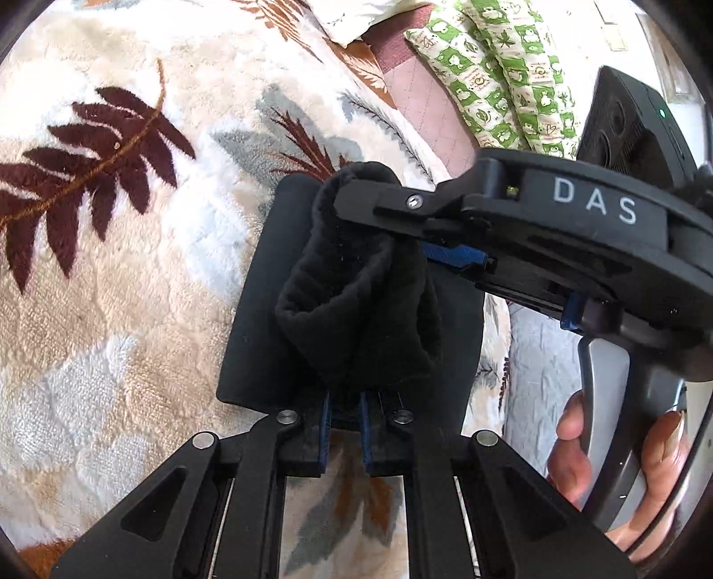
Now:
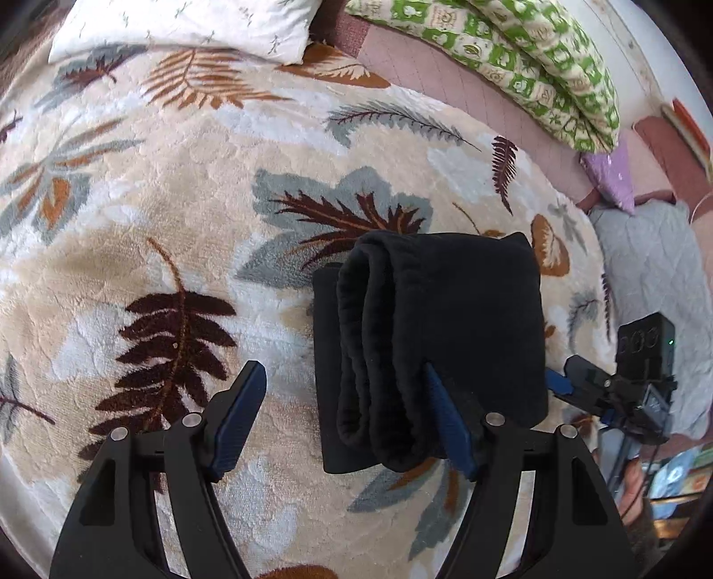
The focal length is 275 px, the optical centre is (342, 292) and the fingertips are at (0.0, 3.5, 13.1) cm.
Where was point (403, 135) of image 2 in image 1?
[391, 145]
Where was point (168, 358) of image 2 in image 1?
[99, 155]
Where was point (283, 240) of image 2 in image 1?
[267, 140]
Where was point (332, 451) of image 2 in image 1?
[228, 367]
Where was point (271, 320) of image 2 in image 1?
[224, 188]
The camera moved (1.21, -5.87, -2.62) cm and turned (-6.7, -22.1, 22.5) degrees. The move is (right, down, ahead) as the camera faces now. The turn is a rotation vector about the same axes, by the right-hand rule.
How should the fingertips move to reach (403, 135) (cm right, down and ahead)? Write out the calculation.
Match in image 1: (391, 145)
Lens distortion: large, but it has little effect on this depth
Without the rotation = (391, 145) rotated by (6.7, 22.1, -22.5) degrees = (436, 48)
Disparity in y = 48 - 135 = -87 px
Pixels from centre = 48 - 292 = -244 px
Depth = (focal length * move down - pixels from centre * move ahead) / disparity = (275 * (-5.87) - (-244) * (-2.62)) / (-87) = (-1614.25 - 639.28) / (-87) = -2253.53 / (-87) = 25.9 cm
Right of the camera ~ 6.6 cm
Down from the camera ~ -17.0 cm
From the fingertips = (right, down, depth) - fingertips = (6.6, -17.0, 25.9) - (0.0, 3.5, 13.1) = (6.6, -20.5, 12.8) cm
Between the fingers? no
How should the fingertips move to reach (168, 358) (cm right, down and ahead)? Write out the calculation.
Match in image 1: (99, 155)
Lens distortion: too large to triangulate
Depth by eye ~ 11.4 cm
Right of the camera ~ -8.7 cm
Down from the camera ~ 3.3 cm
From the fingertips = (right, down, depth) - fingertips = (-8.7, 3.3, 11.4) - (0.0, 3.5, 13.1) = (-8.7, -0.2, -1.7) cm
Between the fingers? no
